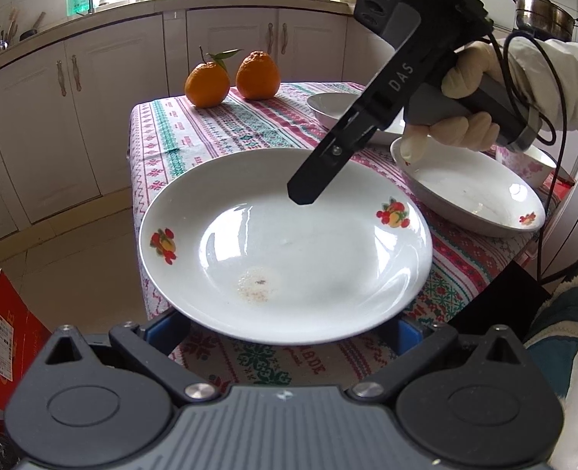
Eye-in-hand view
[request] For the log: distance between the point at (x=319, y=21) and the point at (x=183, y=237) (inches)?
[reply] 50.7 in
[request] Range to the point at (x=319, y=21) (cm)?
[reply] 101.4 cm
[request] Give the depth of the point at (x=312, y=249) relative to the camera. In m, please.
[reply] 0.185 m
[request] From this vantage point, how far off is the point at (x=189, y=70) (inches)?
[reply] 36.0 in
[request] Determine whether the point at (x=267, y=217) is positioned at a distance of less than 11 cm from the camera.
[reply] no
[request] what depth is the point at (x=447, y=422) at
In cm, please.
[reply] 4.4 cm
